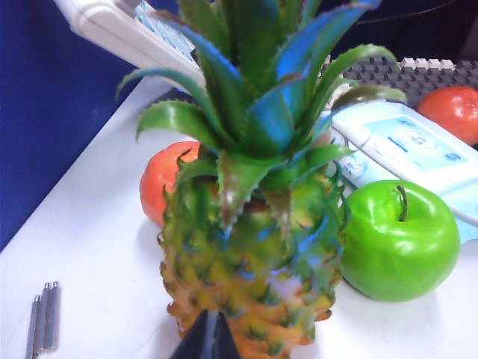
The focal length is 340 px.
1. what's the forward distance to the pineapple at (250,253) from the fingertips along the gripper's pointing direction
46 mm in the pointing direction.
2. Where does the pineapple at (250,253) sit, left or right, with respect to the gripper?
Right, that's it.
